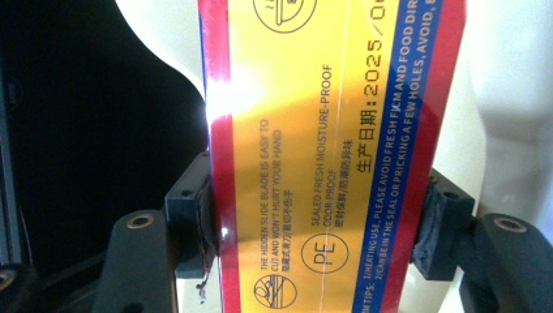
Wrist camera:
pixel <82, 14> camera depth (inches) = 27
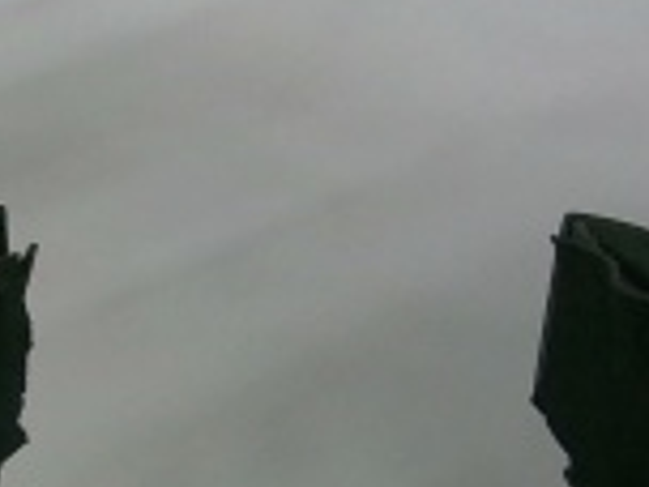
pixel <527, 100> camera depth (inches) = 14
